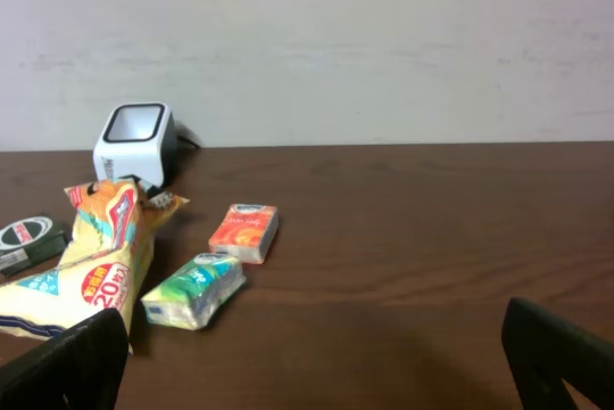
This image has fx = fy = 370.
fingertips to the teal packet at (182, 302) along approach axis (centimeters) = 15.1
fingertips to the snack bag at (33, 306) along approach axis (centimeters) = 13.1
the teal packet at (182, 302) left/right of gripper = left
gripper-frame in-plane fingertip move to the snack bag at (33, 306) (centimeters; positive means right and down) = [-19.4, 10.3]
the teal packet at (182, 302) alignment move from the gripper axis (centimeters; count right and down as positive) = [-9.6, 11.3]
